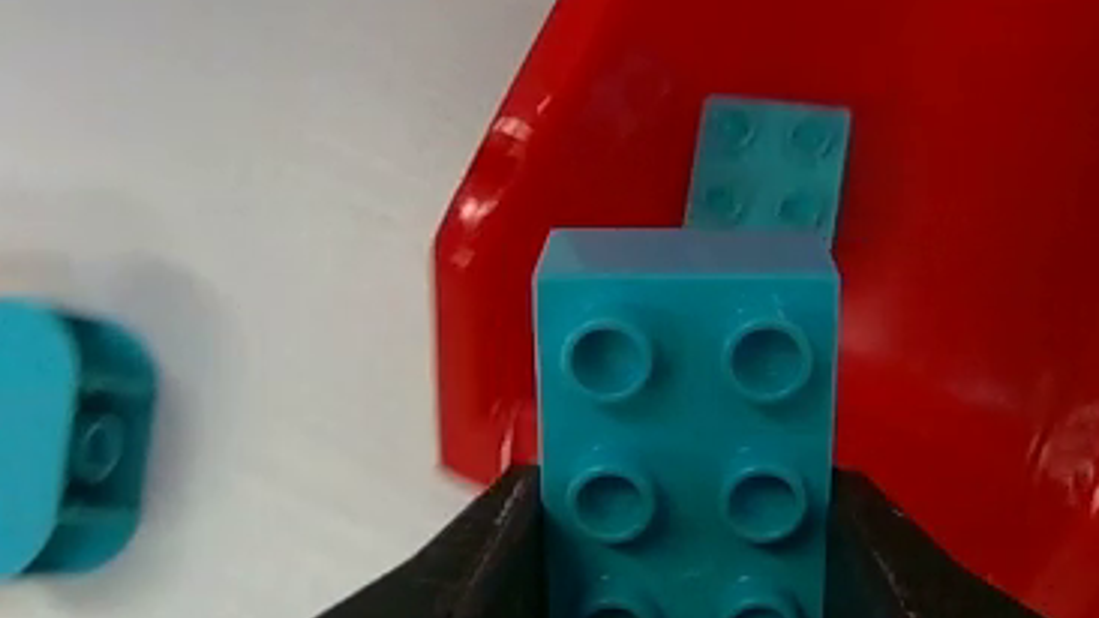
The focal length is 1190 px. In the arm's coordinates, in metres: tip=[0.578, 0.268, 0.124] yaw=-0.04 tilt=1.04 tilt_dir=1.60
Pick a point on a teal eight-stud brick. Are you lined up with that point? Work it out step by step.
Teal eight-stud brick: pixel (689, 484)
Where the gripper would land if lowered straight down: (683, 493)
Gap right in the image ~ 0.003 m
Gap up in the image ~ 0.000 m
Image right, in the arm's axes = (cos(yaw), sin(yaw)) = (cos(-0.04), sin(-0.04)) = (0.999, -0.040)
Image up, in the arm's axes = (-sin(yaw), cos(yaw)) = (0.040, 0.999)
Move = gap right * image right + gap up * image up = 0.003 * (0.999, -0.040) + 0.000 * (0.040, 0.999) = (0.003, 0.000) m
New position = tip + move = (0.578, 0.268) + (0.003, 0.000) = (0.581, 0.268) m
Distance to move = sqrt(0.003**2 + 0.000**2) = 0.003 m
Lined up (within 0.02 m)? 0.003 < 0.02, so yes
